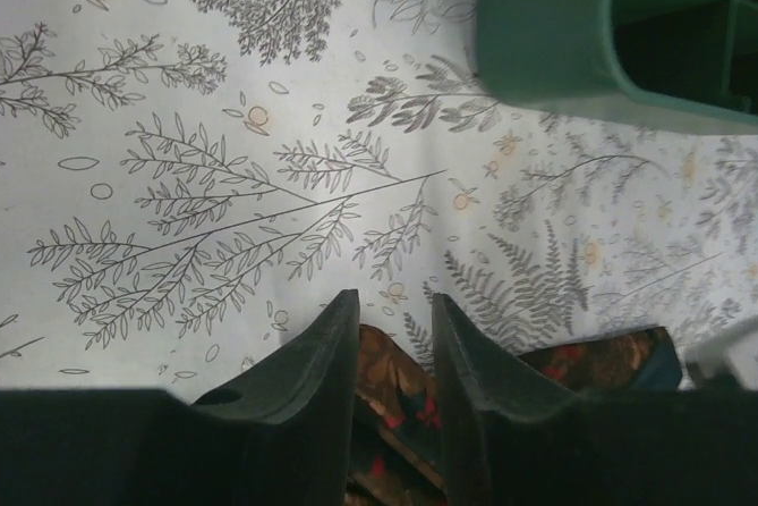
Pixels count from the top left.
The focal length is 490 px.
Query: If the hand keeps moving straight where it points, how far until the fingertips are level with the green divided tray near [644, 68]? Round it. Tell me briefly.
Result: Around 17 cm to go.
Query: Checking alignment with the green divided tray: does the arm go left or right? Tell me briefly.
Result: Looks like right.
